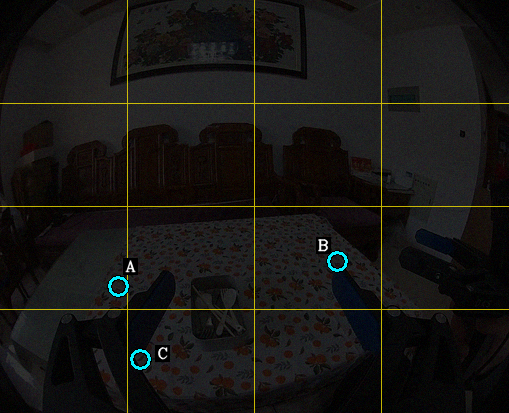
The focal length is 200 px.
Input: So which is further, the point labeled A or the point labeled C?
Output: The point labeled A
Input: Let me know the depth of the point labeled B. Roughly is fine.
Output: 27 inches
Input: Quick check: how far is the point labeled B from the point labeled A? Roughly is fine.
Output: 31 inches
